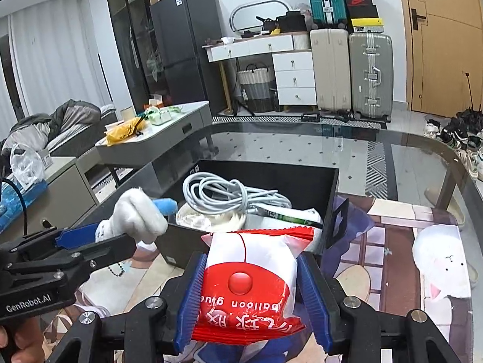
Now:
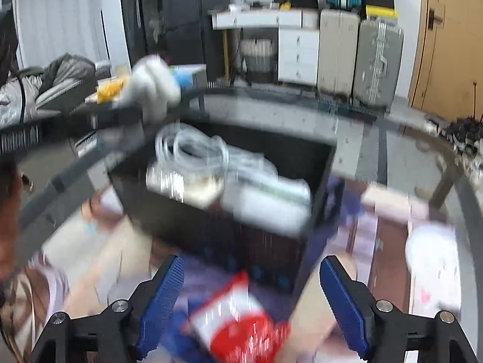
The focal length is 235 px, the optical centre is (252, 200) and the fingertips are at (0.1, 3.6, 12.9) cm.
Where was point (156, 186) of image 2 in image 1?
[186, 225]
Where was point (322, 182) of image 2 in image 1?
[329, 205]
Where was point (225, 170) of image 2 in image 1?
[245, 208]
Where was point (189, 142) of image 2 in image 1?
[212, 188]
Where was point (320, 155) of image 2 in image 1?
[325, 182]
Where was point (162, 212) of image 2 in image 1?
[195, 247]
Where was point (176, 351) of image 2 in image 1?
out of view
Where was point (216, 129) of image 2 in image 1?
[232, 171]
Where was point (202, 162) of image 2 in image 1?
[225, 204]
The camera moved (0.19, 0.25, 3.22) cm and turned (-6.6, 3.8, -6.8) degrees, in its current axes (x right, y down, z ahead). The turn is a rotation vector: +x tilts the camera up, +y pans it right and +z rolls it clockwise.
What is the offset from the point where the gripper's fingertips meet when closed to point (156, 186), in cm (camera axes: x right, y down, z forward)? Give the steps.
In image 1: (186, 225)
Lens distortion: too large to triangulate
Estimated depth ~ 20.6 cm
Right of the camera ~ -9.0 cm
Down from the camera ~ -1.3 cm
Offset = (right, down, depth) - fingertips = (-9.0, -1.3, 20.6) - (0.1, 3.6, 12.9) = (-9.1, -4.9, 7.7) cm
Between the fingers? no
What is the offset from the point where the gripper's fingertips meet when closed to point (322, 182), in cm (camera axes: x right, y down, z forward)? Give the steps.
In image 1: (329, 205)
Lens distortion: small
Corrected for the turn = (329, 205) rotated by (6.6, -3.8, 6.8) degrees = (313, 186)
Parallax in x = 313 - 322 = -9 px, too small to triangulate
Estimated depth ~ 16.8 cm
Right of the camera ~ 5.2 cm
Down from the camera ~ -1.3 cm
Offset = (right, down, depth) - fingertips = (5.2, -1.3, 16.8) - (0.1, 3.6, 12.9) = (5.1, -4.9, 3.9) cm
Between the fingers? no
